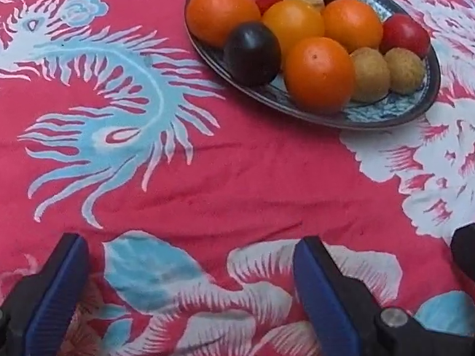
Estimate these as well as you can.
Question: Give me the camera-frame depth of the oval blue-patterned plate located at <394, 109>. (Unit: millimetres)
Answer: 163 mm

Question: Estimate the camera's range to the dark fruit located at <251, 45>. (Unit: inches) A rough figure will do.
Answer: 6 in

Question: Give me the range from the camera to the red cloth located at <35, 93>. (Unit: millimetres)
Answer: 171 mm

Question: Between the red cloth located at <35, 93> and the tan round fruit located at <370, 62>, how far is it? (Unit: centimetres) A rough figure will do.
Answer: 16 cm

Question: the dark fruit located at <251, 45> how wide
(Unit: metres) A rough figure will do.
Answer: 0.02 m

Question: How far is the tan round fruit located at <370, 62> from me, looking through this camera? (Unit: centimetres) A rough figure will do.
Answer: 15 cm

